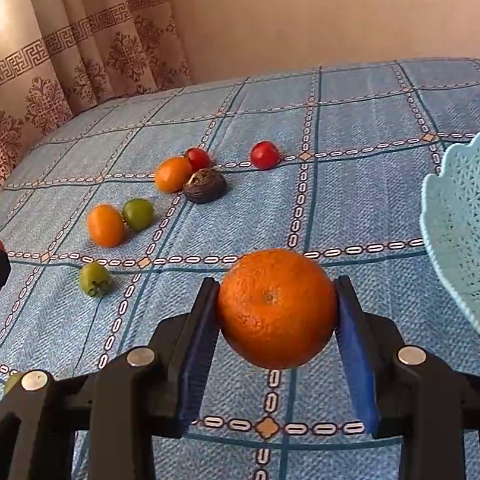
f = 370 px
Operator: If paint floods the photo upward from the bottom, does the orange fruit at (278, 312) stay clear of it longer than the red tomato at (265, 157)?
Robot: no
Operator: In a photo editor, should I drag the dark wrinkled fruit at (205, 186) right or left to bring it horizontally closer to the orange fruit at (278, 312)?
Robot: right
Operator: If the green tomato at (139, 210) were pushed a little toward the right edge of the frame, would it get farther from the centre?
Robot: no
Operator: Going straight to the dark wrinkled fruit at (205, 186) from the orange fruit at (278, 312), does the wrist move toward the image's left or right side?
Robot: left
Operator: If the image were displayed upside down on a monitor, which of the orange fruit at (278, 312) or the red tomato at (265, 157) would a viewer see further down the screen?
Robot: the red tomato
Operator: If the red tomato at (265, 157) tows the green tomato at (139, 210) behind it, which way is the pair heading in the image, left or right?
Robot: right
